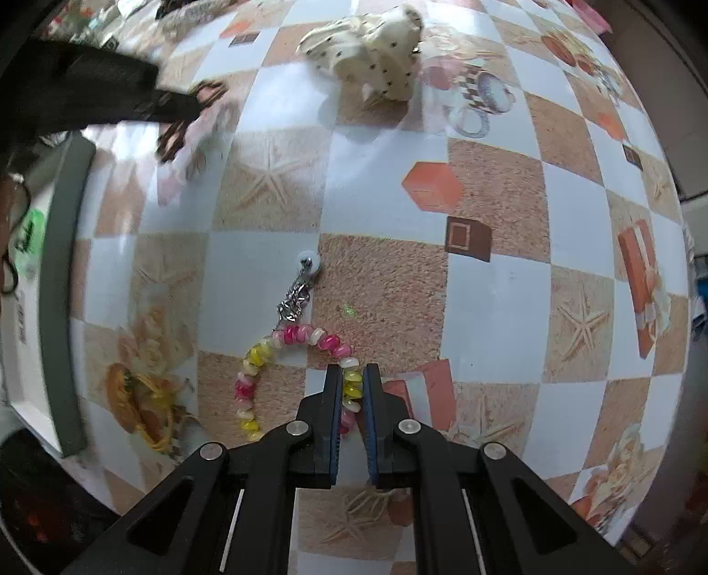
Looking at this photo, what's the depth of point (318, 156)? 0.141 meters.
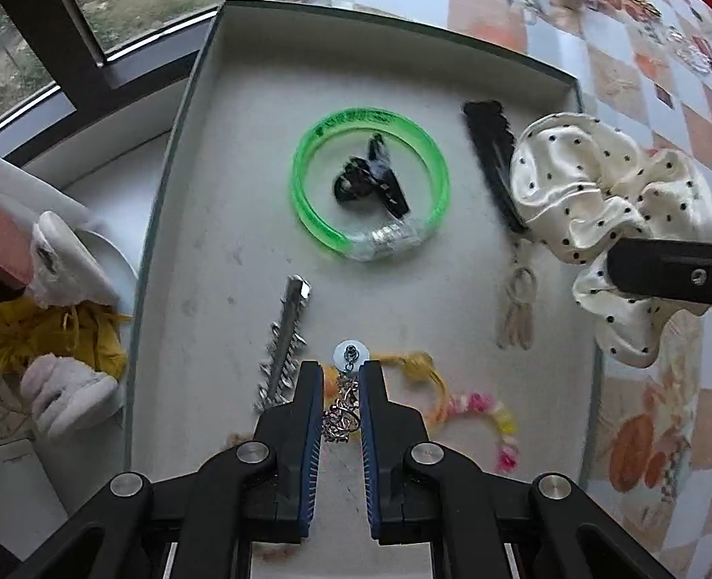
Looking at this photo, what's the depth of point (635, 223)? 0.119 meters.
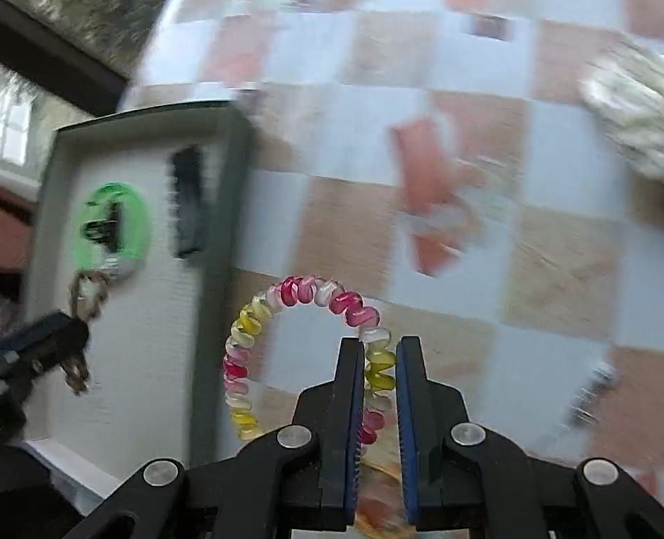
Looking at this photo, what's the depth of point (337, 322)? 0.251 meters.
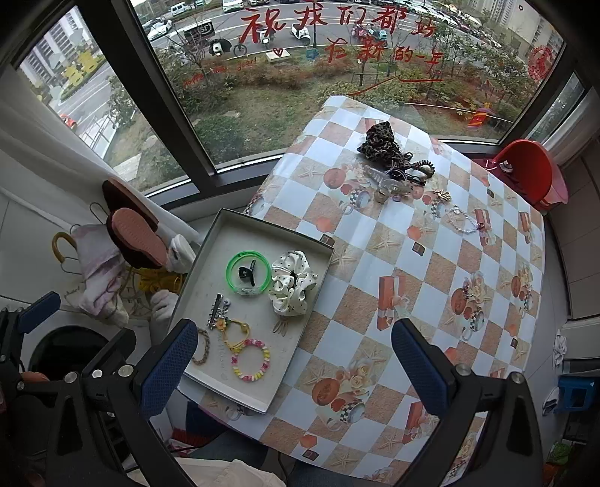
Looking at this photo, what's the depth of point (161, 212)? 0.731 meters.
